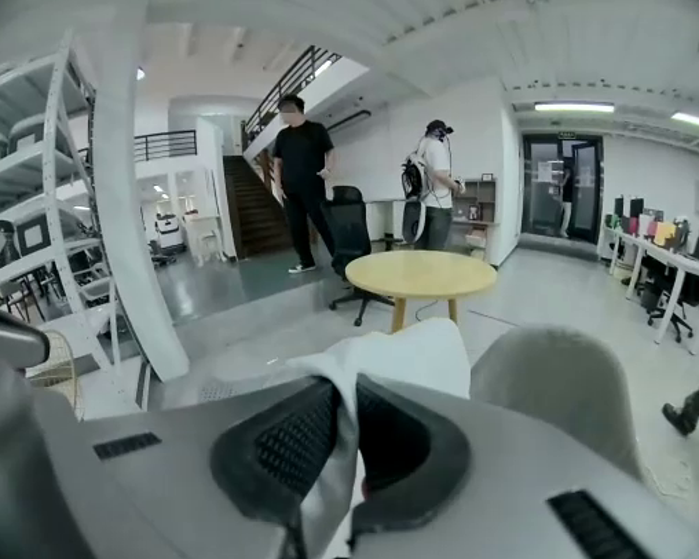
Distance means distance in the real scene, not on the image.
1. Compute the norm of the vector from the spot at pixel 538,289 to the spot at pixel 368,254. No need to be exact.
2.2 meters.
2. What is the depth value of the spot at pixel 270,117? No need to be exact.
4.5 meters.
3. how far the spot at pixel 270,117 from the spot at pixel 196,318
No need to be exact.
5.6 meters.
4. Verify: the spot at pixel 284,332 has smaller depth from the camera than the spot at pixel 260,130.
Yes.
5. Which one is closer to the lens, the spot at pixel 196,318 or the spot at pixel 498,380, in this image?
The spot at pixel 498,380.
6. The spot at pixel 538,289 — depth? No need to be exact.
2.0 meters.
